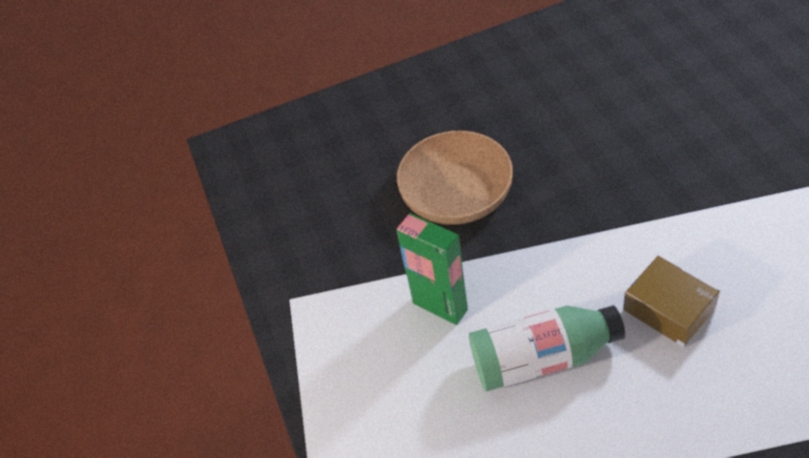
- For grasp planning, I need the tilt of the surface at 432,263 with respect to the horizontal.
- 90 degrees
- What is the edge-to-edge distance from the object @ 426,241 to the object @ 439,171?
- 2.5 inches
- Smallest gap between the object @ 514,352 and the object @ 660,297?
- 0.7 inches
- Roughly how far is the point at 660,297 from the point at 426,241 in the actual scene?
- 8.2 inches
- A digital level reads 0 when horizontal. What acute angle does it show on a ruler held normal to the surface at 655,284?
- 90 degrees
